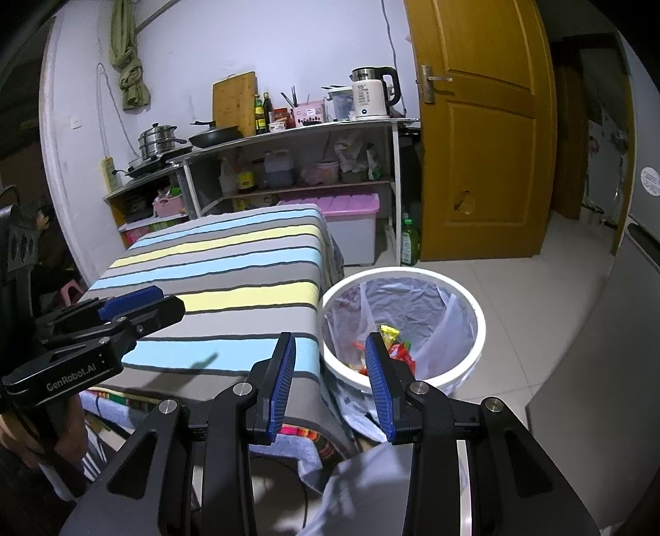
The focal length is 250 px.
the spot at pixel <471, 159> further than 46 cm from cam
Answer:
yes
What distance is the spot at pixel <431, 74> from the camera at? Measure in cm.
Answer:
75.6 cm
Of the spot at pixel <328, 196> and the spot at pixel <300, 286>, which lies nearer to the camera?
Answer:
the spot at pixel <300, 286>
Tell me how far it is between the spot at pixel <328, 196> and the spot at pixel <287, 83>. Measure in cm.
Answer:
75.2 cm
From the camera, how far is the spot at pixel <287, 83>? Measure in cm.
Answer:
114.9 cm
